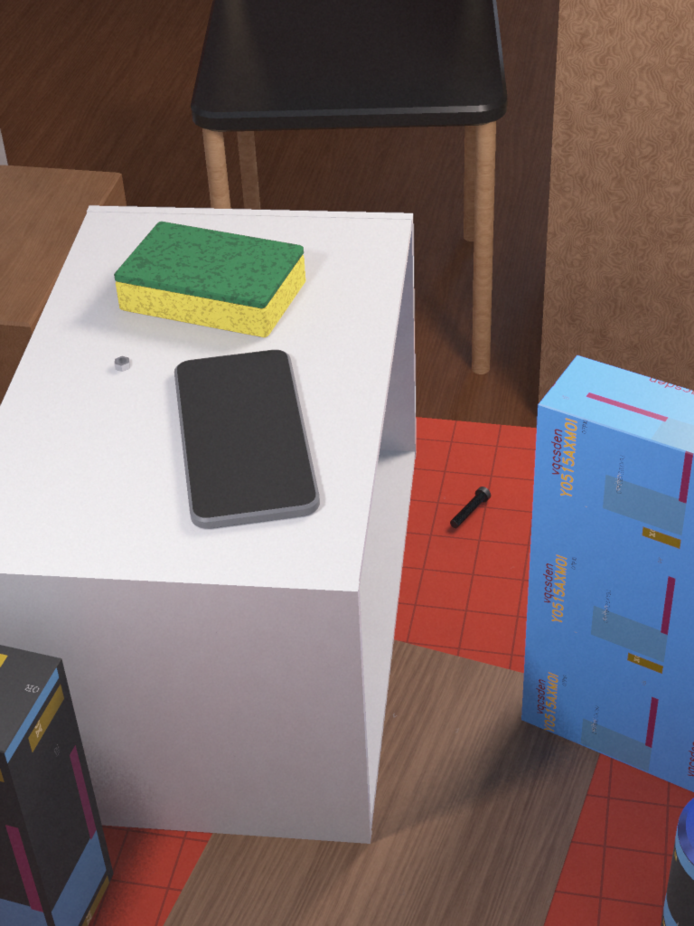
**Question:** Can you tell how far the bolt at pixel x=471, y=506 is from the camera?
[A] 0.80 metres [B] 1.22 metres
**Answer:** B

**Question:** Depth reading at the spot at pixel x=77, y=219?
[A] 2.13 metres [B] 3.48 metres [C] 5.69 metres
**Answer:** A

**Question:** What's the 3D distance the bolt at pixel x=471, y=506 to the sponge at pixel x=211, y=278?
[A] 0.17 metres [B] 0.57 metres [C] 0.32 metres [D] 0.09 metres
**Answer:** C

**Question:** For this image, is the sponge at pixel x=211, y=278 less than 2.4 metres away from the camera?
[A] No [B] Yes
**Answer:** B

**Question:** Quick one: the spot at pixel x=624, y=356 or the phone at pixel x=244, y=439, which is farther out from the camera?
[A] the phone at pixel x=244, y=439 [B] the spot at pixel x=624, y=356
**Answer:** B

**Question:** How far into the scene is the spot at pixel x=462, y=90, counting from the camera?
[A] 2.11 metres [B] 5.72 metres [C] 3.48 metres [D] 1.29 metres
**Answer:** A

